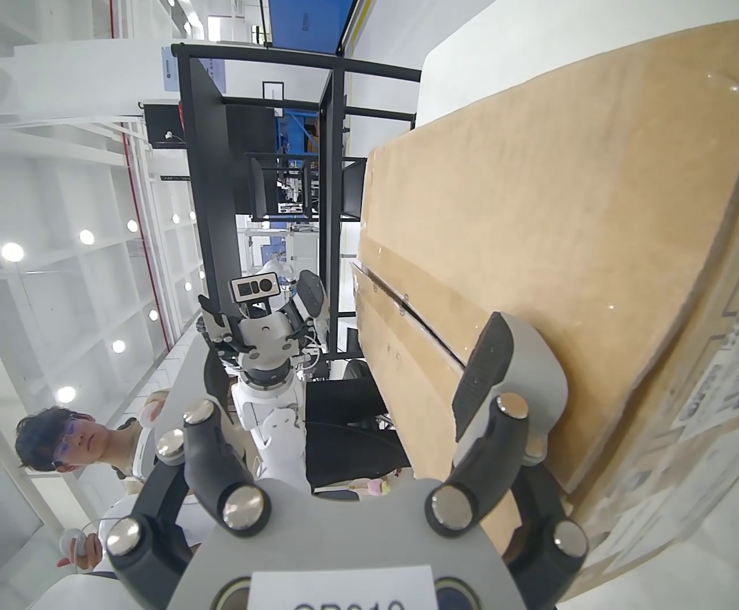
The distance from the camera to the point at [562, 423] comes out to 8 cm.
The range from the camera to the point at [324, 317] is 31 cm.
The distance from the camera to the point at [540, 378] is 7 cm.
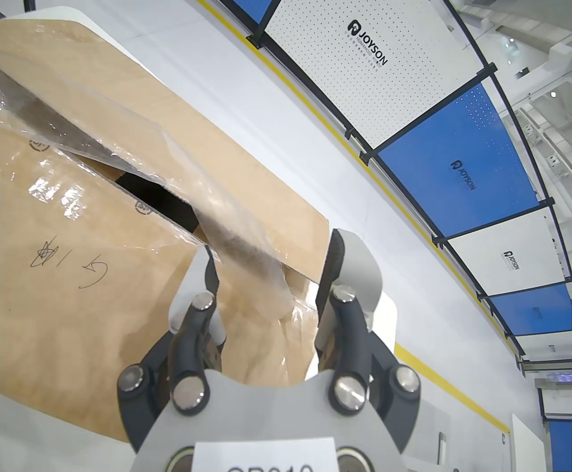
The distance from the camera to the point at [429, 241] comes out to 254 cm.
The range from the camera to the point at [65, 236] is 11 cm.
The distance from the camera to the point at [100, 425] is 10 cm.
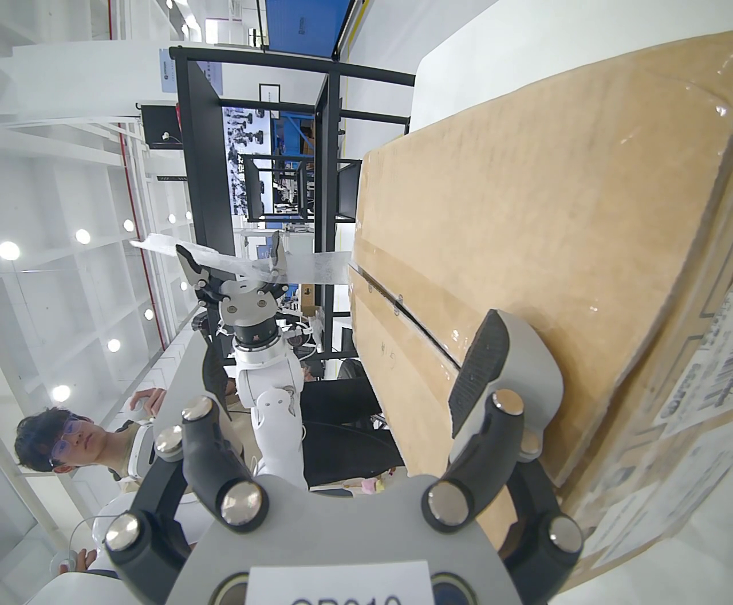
The distance from the camera to the point at [122, 315] comes out to 396 cm.
The range from the camera to the point at [54, 352] is 296 cm.
The distance from the camera to the point at [59, 196] is 301 cm.
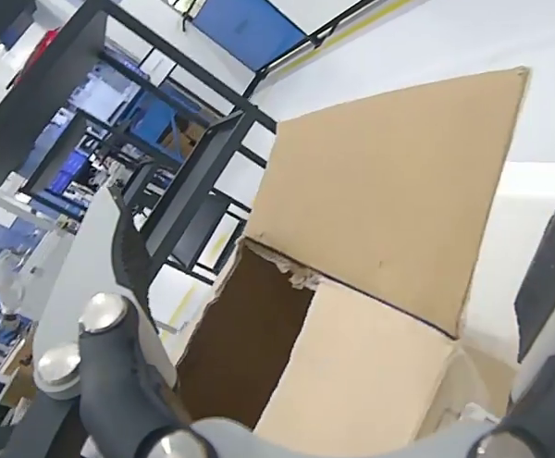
The distance from the camera to the point at [480, 79] comes out to 20 cm.
The range from the camera to the point at [311, 143] is 37 cm.
The distance from the camera to the point at [353, 328] is 23 cm.
